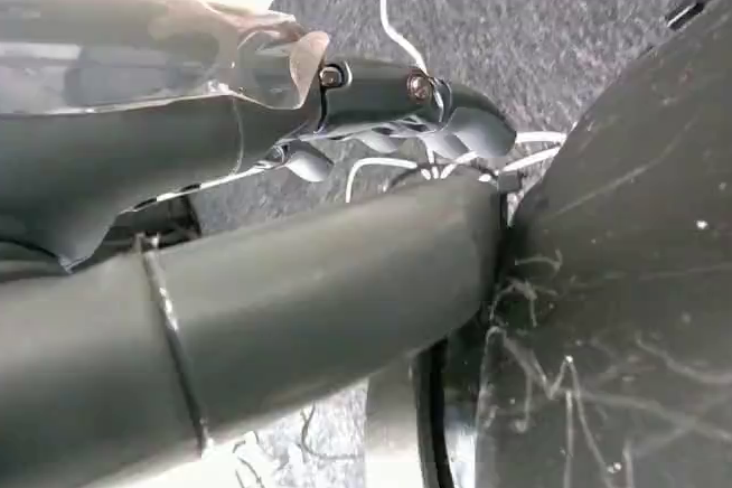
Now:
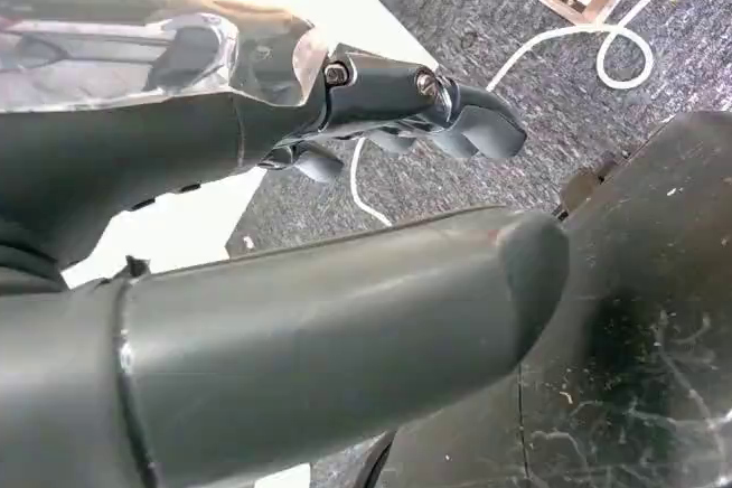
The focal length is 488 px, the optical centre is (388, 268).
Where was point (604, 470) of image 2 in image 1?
on the gripper
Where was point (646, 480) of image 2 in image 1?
on the gripper
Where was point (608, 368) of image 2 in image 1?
on the gripper
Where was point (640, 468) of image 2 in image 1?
on the gripper
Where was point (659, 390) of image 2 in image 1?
on the gripper
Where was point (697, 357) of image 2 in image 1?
on the gripper
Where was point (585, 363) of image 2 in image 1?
on the gripper
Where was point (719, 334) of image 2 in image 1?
on the gripper
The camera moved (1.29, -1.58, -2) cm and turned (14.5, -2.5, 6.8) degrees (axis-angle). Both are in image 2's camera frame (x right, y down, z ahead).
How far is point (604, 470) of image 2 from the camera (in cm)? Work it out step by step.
In image 1: it moves with the camera, so can't triangulate
Depth ≈ 3.9 cm
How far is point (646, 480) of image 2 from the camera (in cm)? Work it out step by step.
In image 1: it moves with the camera, so can't triangulate
Depth ≈ 3.5 cm
